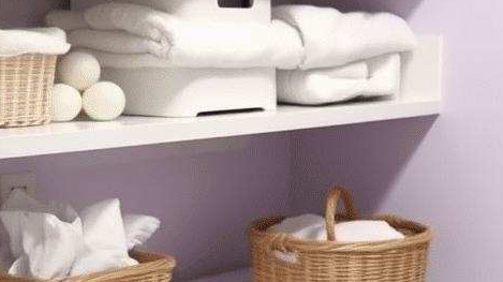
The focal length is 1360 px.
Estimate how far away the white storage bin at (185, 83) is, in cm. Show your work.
Edges: (102, 75), (276, 90)
True size ≈ 30.0 cm
Size in pixels = sqrt((276 - 102)^2 + (90 - 75)^2) = 175 px
Distance = focal length * true size / size in pixels = 1360 * 30.0 / 175 = 233.1 cm
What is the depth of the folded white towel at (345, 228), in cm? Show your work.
Edges: (274, 225), (404, 235)
True size ≈ 25.2 cm
Size in pixels = sqrt((404 - 274)^2 + (235 - 225)^2) = 130 px
Distance = focal length * true size / size in pixels = 1360 * 25.2 / 130 = 263.6 cm
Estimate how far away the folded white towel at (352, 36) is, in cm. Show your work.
Edges: (274, 17), (401, 18)
True size ≈ 24.3 cm
Size in pixels = sqrt((401 - 274)^2 + (18 - 17)^2) = 127 px
Distance = focal length * true size / size in pixels = 1360 * 24.3 / 127 = 260.2 cm
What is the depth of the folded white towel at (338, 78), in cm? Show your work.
Edges: (277, 92), (400, 73)
True size ≈ 23.9 cm
Size in pixels = sqrt((400 - 277)^2 + (92 - 73)^2) = 124 px
Distance = focal length * true size / size in pixels = 1360 * 23.9 / 124 = 262.1 cm
